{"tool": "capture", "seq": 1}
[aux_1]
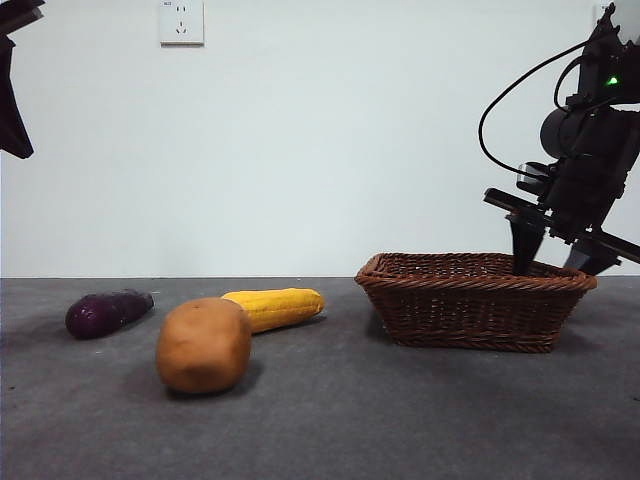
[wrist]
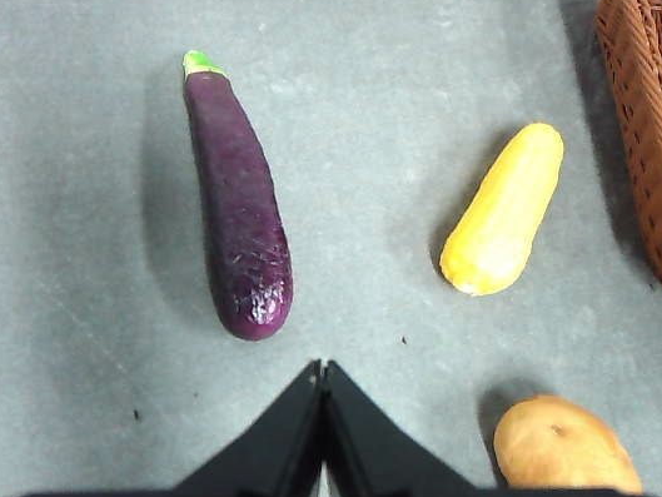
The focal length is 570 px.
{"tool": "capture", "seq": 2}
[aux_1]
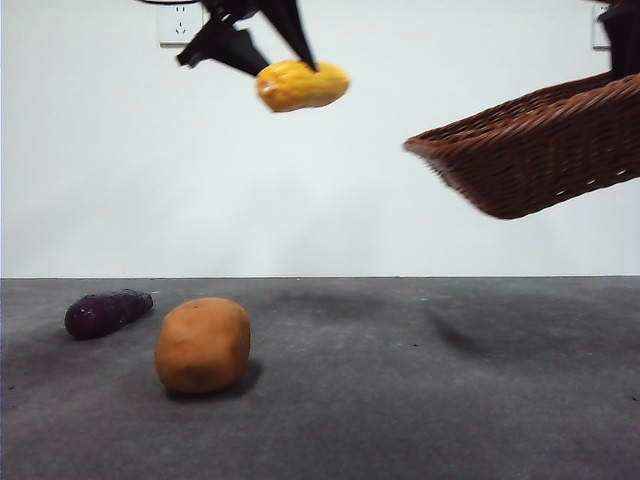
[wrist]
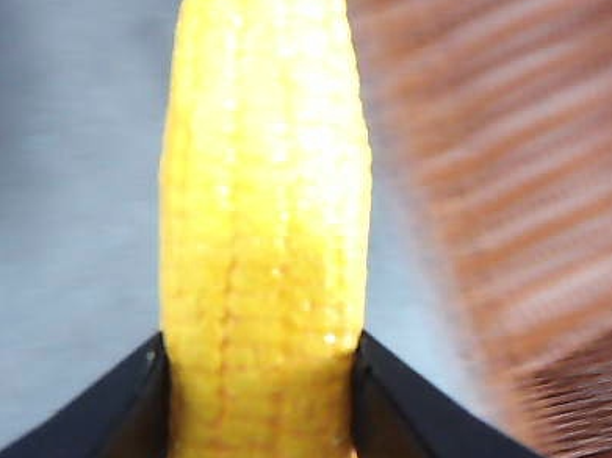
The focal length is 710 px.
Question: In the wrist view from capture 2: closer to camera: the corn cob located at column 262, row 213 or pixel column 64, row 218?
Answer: Pretty sure it's the corn cob located at column 262, row 213.

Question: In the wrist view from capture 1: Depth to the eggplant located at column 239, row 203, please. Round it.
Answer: Somewhere near 28 centimetres.

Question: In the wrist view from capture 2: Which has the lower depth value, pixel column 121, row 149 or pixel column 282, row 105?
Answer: Pixel column 282, row 105 is closest.

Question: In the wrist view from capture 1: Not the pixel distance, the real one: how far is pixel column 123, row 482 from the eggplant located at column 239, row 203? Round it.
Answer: Best guess: 14 centimetres.

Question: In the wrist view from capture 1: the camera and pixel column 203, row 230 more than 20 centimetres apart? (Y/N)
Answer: Y.

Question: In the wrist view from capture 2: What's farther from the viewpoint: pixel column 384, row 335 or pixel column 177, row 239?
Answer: I'd go with pixel column 384, row 335.

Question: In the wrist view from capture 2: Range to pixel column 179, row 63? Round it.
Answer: It's roughly 14 centimetres from the lens.

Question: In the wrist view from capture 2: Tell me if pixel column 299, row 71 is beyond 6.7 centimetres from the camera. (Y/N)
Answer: Y.

